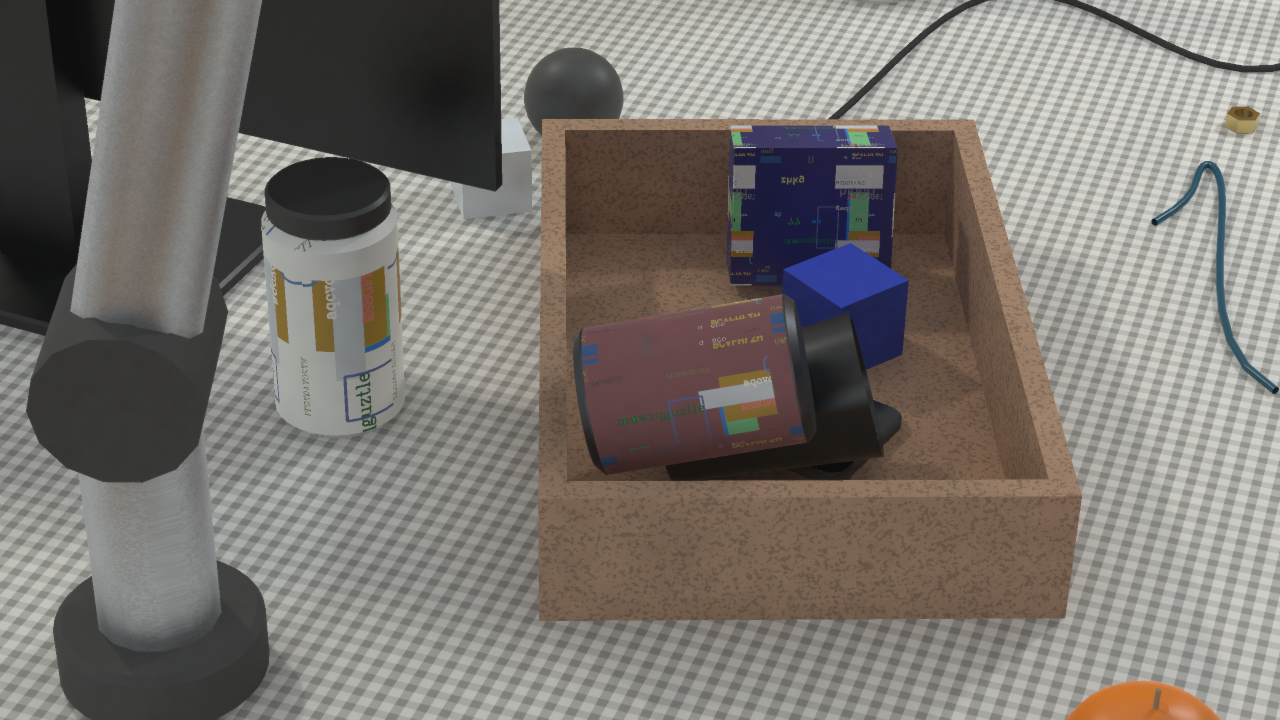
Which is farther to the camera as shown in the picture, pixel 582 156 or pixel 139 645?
pixel 582 156

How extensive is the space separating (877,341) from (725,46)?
0.412 m

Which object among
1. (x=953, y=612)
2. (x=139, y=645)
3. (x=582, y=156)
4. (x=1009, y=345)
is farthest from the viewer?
(x=582, y=156)

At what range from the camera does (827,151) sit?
146.4 centimetres

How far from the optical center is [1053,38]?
1.795 meters

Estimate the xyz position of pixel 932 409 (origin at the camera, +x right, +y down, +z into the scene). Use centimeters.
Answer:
(16.1, 2.7, 140.4)

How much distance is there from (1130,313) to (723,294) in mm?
239

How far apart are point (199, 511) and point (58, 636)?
0.100m

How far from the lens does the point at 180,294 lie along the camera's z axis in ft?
3.524

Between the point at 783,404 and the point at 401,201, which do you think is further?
the point at 401,201

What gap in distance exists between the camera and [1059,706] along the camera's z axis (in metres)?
1.204

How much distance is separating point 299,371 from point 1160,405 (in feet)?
1.558

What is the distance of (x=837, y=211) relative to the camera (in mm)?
1480

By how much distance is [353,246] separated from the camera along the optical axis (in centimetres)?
131.0

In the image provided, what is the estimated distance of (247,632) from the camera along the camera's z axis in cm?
118.6

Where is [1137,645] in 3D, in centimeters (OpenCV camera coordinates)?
(24.3, 13.9, 124.3)

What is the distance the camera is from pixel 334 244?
1.308 m
